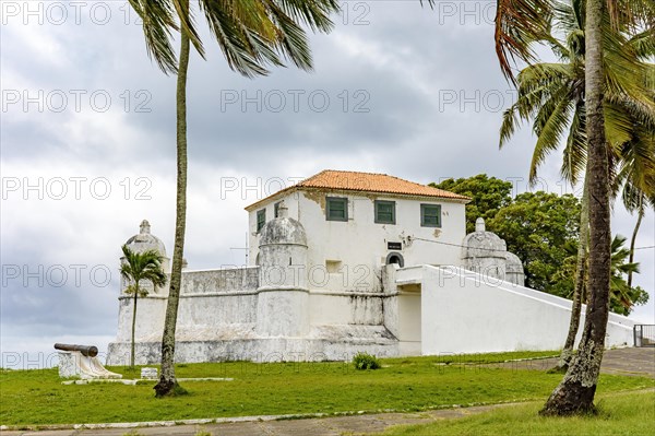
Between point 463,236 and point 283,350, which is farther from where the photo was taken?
point 463,236

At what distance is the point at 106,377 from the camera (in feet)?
72.3

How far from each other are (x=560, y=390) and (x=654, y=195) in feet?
33.6

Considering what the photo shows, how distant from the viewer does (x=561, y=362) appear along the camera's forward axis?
19.9 metres

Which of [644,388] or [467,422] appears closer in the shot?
[467,422]

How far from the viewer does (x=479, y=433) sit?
9.74 metres

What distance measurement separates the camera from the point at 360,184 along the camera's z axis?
116ft

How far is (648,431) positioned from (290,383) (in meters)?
11.0

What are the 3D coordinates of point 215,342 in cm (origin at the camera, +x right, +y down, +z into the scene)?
(-433, 482, 3105)

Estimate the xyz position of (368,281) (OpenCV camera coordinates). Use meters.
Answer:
(1.72, 2.66, 33.66)

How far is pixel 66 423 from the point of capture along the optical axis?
13117 millimetres

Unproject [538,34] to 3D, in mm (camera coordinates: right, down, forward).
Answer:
(2972, -2580, 11289)

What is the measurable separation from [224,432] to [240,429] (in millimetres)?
301

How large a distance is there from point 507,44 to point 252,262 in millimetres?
27827

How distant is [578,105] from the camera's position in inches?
824

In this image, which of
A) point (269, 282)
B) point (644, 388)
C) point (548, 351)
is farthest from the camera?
point (269, 282)

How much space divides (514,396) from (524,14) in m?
7.73

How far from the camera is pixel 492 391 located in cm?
1583

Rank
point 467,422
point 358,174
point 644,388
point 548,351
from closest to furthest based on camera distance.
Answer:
point 467,422, point 644,388, point 548,351, point 358,174

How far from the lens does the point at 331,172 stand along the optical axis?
36562mm

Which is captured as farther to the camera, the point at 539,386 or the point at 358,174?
the point at 358,174

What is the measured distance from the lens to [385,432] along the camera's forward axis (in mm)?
10867

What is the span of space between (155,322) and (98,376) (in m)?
11.2
